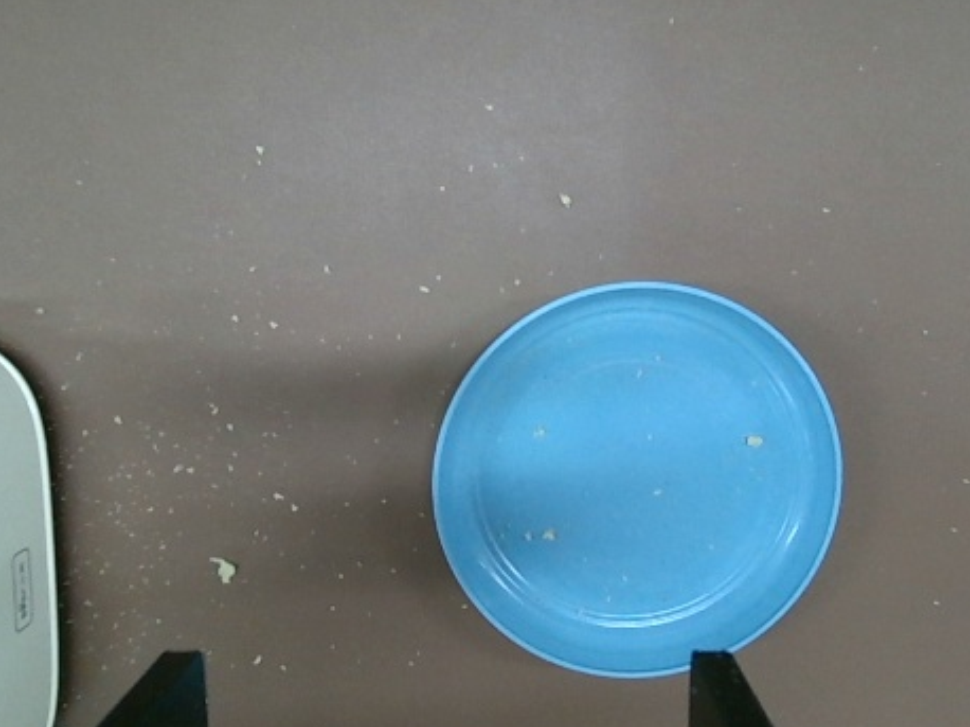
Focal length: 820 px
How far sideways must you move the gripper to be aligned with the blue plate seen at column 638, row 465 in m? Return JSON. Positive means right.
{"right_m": 0.079}
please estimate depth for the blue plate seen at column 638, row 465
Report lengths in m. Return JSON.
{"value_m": 0.415}
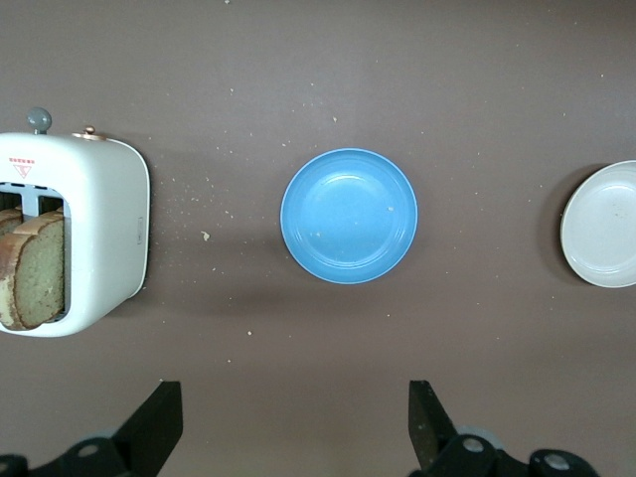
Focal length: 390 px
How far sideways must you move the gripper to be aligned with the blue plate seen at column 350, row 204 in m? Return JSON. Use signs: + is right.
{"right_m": 0.052}
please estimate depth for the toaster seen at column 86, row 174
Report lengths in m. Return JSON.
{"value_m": 0.397}
